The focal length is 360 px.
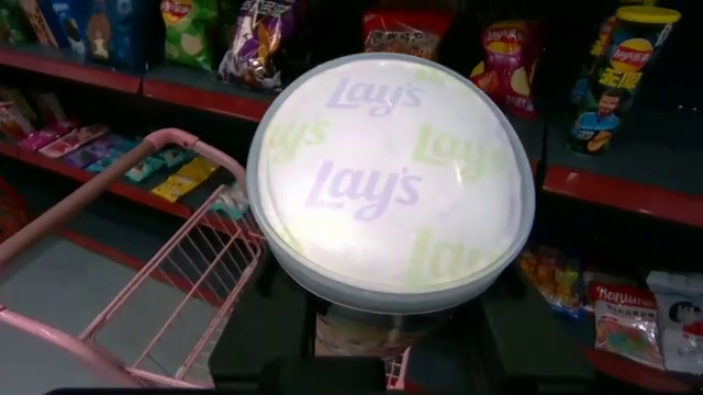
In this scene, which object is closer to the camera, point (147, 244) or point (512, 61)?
point (512, 61)

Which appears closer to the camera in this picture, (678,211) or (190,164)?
(678,211)

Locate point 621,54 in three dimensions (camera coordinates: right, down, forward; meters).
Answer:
(0.373, -0.210, 0.498)

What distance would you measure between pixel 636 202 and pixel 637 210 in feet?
0.040

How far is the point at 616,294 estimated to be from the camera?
81.7 cm

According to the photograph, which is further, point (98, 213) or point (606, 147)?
point (98, 213)

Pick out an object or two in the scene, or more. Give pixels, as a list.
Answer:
- white lid [391,180]

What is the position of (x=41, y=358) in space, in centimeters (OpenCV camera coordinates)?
(-109.1, 53.8, 122.3)

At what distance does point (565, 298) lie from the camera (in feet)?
2.679

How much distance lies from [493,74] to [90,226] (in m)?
1.613

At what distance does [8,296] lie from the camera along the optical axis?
1402 millimetres

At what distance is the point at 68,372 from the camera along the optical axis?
1.199 m

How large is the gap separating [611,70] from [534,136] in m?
0.146

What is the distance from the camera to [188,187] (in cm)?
113.7

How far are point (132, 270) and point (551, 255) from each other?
1.550 metres

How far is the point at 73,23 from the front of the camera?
904 millimetres

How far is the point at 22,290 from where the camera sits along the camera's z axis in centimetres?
142.1

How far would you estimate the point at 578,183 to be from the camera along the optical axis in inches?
22.24
